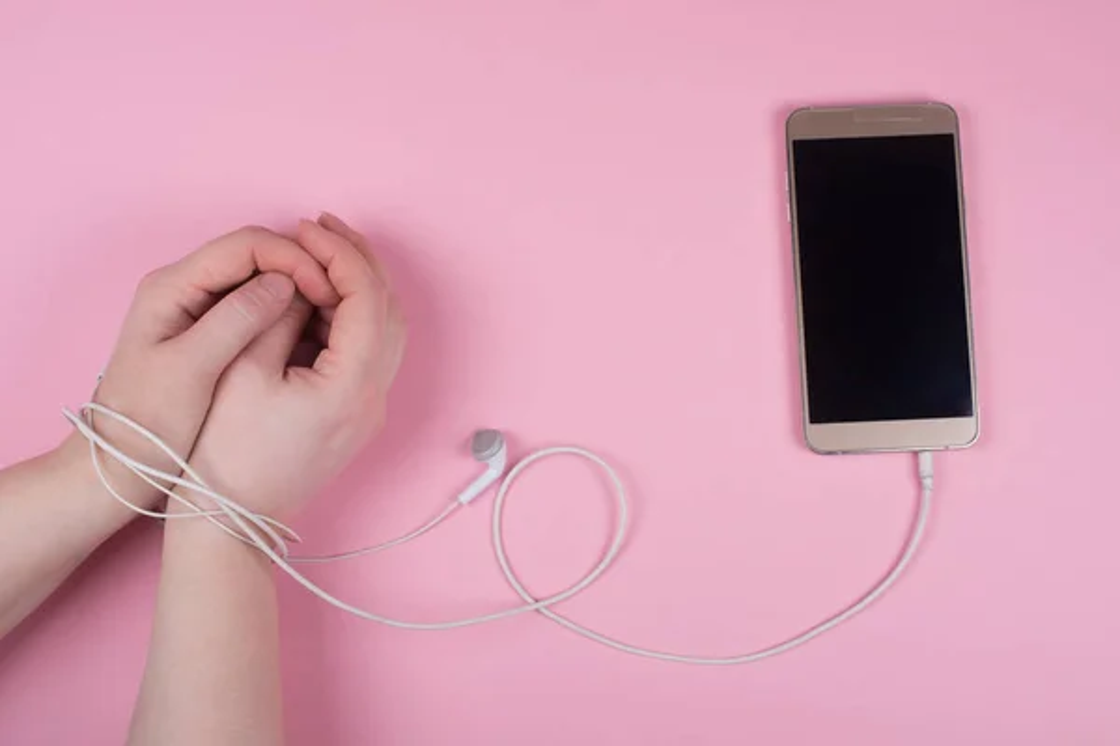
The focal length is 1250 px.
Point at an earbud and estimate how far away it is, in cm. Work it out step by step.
Location: (488, 457)
Edges: (465, 504), (495, 431)
Size in the image = √((495 − 465)² + (504 − 431)²) = 79 px
Real size ≈ 3.2 cm
Distance = focal length × real size / size in the image = 1250 × 3.2 / 79 = 50.6 cm
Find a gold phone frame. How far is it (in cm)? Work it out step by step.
Location: (868, 129)
Edges: (865, 107), (895, 450)
Size in the image = √((895 − 865)² + (450 − 107)²) = 344 px
Real size ≈ 14.6 cm
Distance = focal length × real size / size in the image = 1250 × 14.6 / 344 = 53.1 cm
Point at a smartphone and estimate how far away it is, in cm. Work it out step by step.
Location: (880, 276)
Edges: (868, 109), (895, 448)
Size in the image = √((895 − 868)² + (448 − 109)²) = 340 px
Real size ≈ 14.4 cm
Distance = focal length × real size / size in the image = 1250 × 14.4 / 340 = 52.9 cm
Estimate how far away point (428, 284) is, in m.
0.538
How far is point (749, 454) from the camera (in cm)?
53.6
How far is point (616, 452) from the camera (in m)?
0.534
